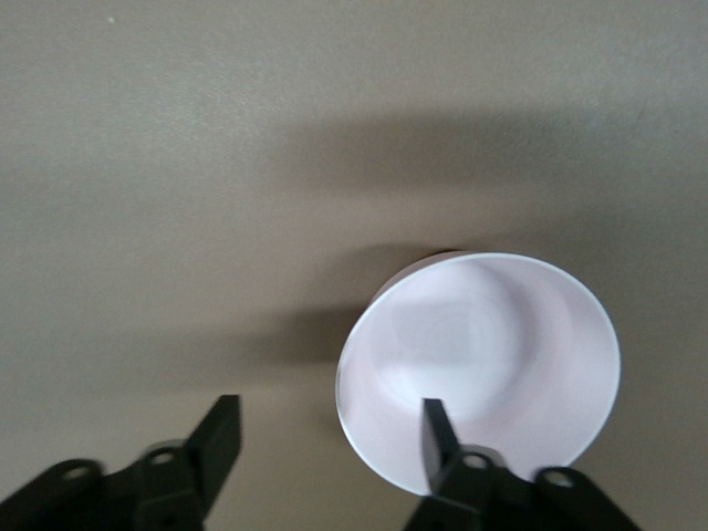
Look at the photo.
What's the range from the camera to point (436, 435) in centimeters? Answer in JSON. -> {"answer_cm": 13.0}
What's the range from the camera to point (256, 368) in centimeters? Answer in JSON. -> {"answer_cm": 22.0}
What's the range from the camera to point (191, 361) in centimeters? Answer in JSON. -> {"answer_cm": 21.8}
